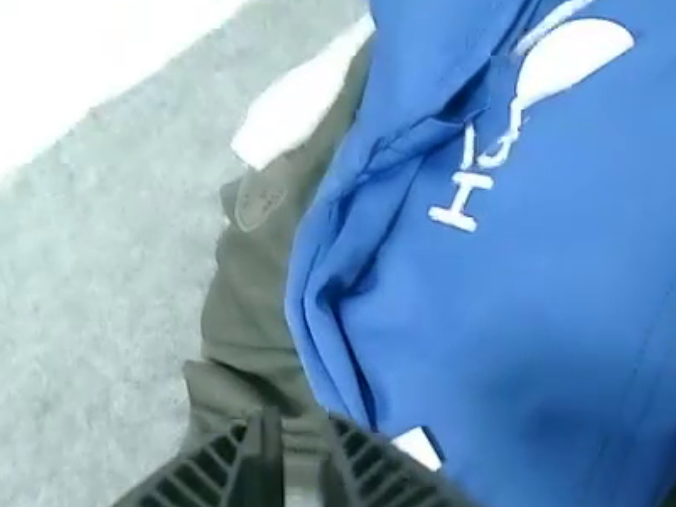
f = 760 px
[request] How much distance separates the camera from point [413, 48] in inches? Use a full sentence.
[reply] Point [413, 48] lies at roughly 11.2in from the camera.
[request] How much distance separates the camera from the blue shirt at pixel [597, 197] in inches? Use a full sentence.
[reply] The blue shirt at pixel [597, 197] lies at roughly 9.3in from the camera.
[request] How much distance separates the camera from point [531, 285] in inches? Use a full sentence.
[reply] Point [531, 285] lies at roughly 9.3in from the camera.
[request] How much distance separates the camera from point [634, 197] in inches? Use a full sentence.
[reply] Point [634, 197] lies at roughly 9.1in from the camera.
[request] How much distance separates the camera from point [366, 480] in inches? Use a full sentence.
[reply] Point [366, 480] lies at roughly 4.3in from the camera.
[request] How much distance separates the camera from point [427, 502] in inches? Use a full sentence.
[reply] Point [427, 502] lies at roughly 4.1in from the camera.
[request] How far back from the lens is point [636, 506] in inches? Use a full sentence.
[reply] The scene depth at point [636, 506] is 8.2in.
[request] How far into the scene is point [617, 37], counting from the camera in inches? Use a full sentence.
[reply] In this image, the depth of point [617, 37] is roughly 10.2in.
